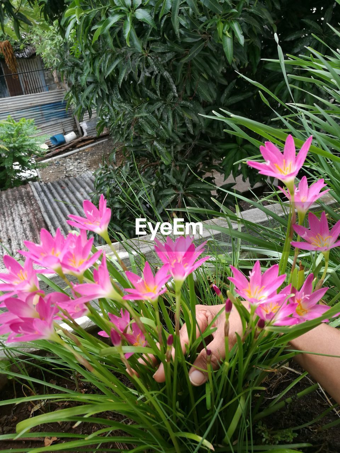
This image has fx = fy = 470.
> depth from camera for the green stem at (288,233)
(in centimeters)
It's roughly 58.0 cm from the lens.
